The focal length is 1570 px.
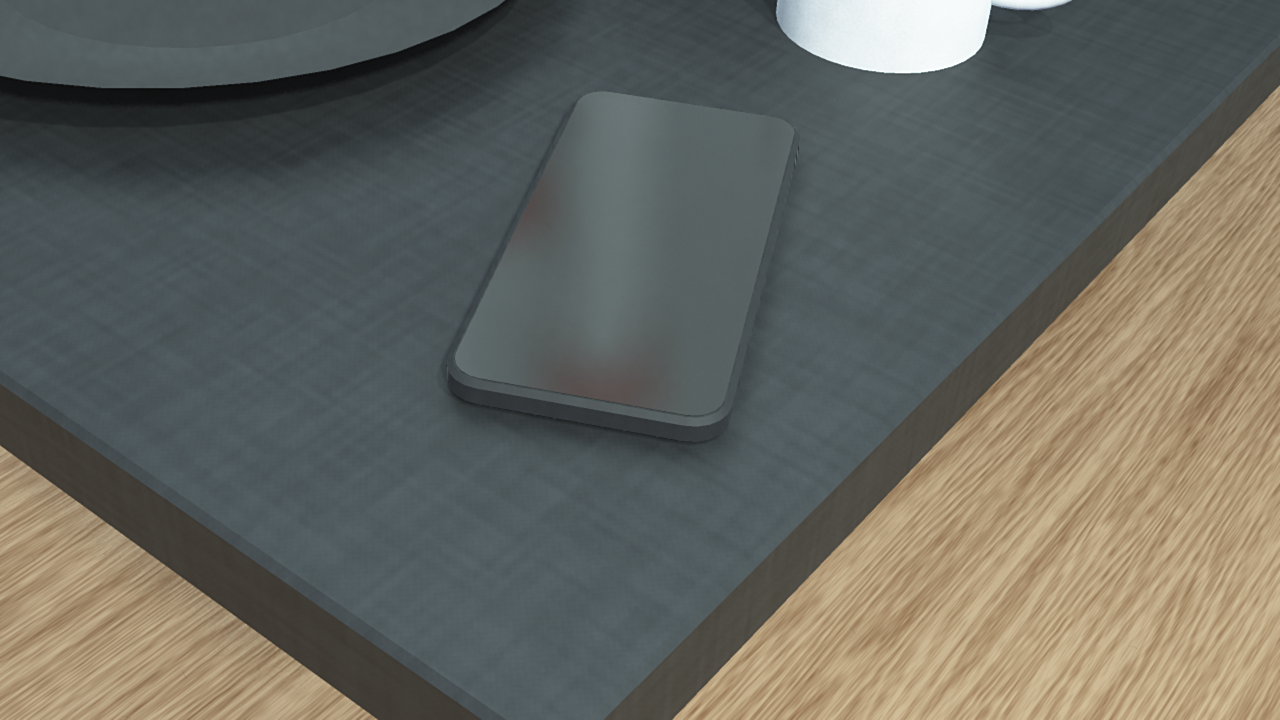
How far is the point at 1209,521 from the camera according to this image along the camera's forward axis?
134.4 centimetres

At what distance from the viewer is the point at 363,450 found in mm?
374

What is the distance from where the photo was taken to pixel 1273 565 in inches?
51.46

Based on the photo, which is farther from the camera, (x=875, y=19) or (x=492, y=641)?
(x=875, y=19)

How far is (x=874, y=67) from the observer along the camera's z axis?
530 millimetres

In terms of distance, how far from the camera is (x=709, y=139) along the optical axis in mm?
476

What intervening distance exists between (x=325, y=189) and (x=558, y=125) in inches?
3.08

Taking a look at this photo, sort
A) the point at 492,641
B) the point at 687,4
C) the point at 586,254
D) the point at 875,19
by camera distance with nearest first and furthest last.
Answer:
the point at 492,641
the point at 586,254
the point at 875,19
the point at 687,4

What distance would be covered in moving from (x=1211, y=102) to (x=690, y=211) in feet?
0.655

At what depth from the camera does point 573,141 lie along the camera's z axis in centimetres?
47.1

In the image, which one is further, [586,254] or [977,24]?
[977,24]

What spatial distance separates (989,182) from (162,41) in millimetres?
269

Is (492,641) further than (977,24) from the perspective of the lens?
No

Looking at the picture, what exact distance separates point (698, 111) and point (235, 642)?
2.701 ft

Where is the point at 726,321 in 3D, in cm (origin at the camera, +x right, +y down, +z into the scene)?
(2.2, -1.0, 40.7)

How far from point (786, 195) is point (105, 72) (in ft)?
0.680

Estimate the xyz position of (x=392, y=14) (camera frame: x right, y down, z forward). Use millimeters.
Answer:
(-82, -115, 524)

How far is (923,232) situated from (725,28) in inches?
5.18

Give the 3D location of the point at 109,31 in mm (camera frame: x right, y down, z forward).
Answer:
(-174, -108, 517)

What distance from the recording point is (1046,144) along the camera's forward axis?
19.68 inches

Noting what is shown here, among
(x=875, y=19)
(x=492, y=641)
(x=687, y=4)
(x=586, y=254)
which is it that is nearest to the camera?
(x=492, y=641)

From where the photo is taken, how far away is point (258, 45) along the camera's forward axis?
511 millimetres

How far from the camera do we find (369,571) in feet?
1.131
